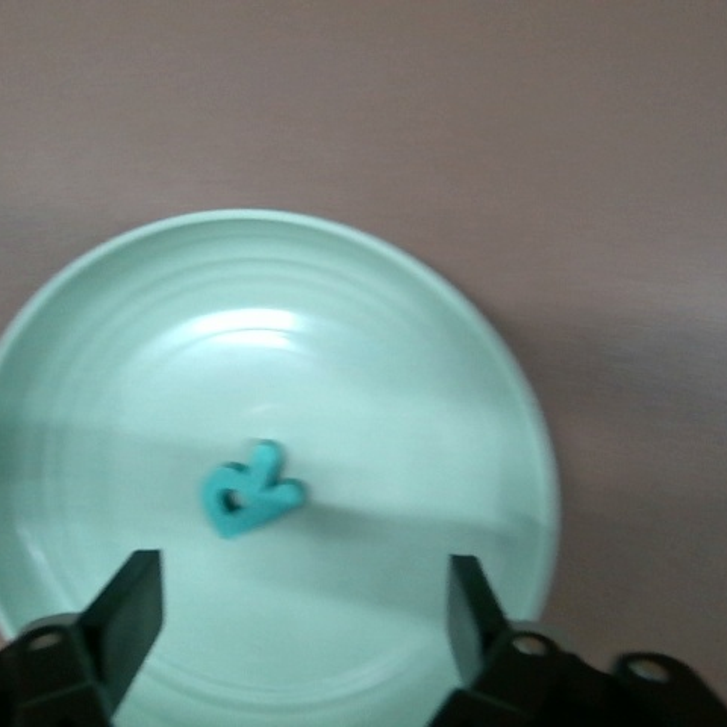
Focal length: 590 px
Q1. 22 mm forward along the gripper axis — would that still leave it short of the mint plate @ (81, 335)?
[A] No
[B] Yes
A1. B

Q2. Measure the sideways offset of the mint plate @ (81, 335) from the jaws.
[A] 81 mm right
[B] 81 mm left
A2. B

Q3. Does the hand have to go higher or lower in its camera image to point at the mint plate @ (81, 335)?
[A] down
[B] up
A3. B

